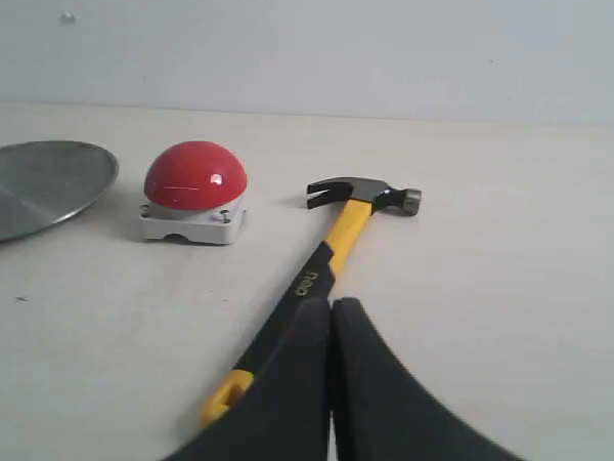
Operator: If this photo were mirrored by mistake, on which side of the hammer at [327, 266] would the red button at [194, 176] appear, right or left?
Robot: Right.
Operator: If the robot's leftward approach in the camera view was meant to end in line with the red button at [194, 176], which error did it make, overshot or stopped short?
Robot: Stopped short.
